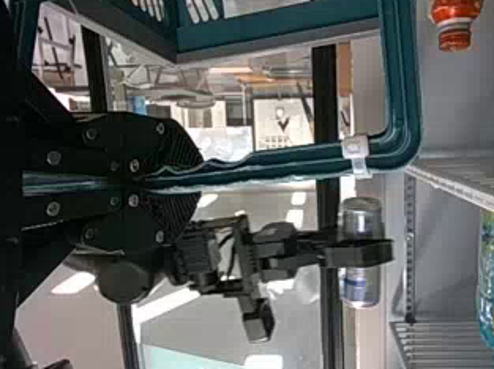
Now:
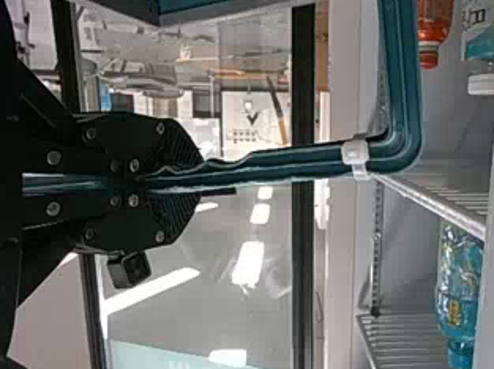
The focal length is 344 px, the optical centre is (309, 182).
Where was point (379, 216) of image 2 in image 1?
[411, 215]
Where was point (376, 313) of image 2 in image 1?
[411, 319]
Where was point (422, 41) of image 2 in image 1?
[452, 19]
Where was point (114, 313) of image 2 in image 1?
[147, 320]
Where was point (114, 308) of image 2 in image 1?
[146, 316]
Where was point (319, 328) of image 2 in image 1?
[351, 336]
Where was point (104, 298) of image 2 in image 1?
[137, 307]
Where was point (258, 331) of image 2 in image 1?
[287, 339]
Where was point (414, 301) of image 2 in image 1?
[453, 308]
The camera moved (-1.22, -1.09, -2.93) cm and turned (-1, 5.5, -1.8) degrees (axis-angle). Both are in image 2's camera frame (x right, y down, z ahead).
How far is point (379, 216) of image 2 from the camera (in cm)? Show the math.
Match in image 1: (411, 215)
Lens distortion: small
Without the rotation = (411, 215) rotated by (1, -5.5, 1.8) degrees = (375, 211)
Parallax in y = 211 − 216 = -5 px, too small to triangulate
Depth by eye ≈ 61.6 cm
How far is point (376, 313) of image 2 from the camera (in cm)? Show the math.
Match in image 1: (411, 319)
Lens distortion: small
Without the rotation = (411, 319) rotated by (1, -5.5, 1.8) degrees = (371, 312)
Parallax in x = 371 − 376 = -5 px, too small to triangulate
Depth by eye ≈ 64.4 cm
